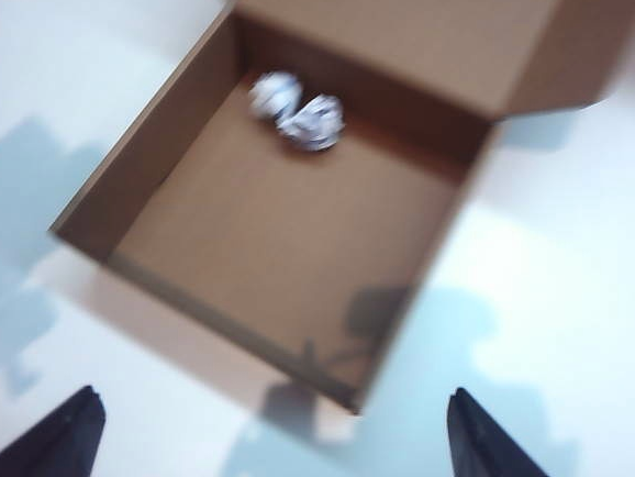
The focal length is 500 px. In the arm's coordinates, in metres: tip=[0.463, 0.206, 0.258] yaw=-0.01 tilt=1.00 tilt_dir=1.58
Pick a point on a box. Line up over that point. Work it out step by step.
Box: at (297, 225)
Spot straight below the gripper: (319, 437)
Error right in the image ≈ -0.018 m
Error up in the image ≈ 0.133 m
Image right, in the arm's axes = (cos(yaw), sin(yaw)) = (cos(-0.01), sin(-0.01)) = (1.000, -0.010)
Image up, in the arm's axes = (-sin(yaw), cos(yaw)) = (0.010, 1.000)
Move = error right · image right + error up · image up = -0.018 · (1.000, -0.010) + 0.133 · (0.010, 1.000) = (-0.017, 0.133) m
Target = tip + move = (0.463, 0.206) + (-0.017, 0.133) = (0.446, 0.339) m
Distance to move = √((-0.017)² + 0.133²) = 0.134 m
Lined up to begin with (within 0.02 m)? 0.134 ≥ 0.02, so no
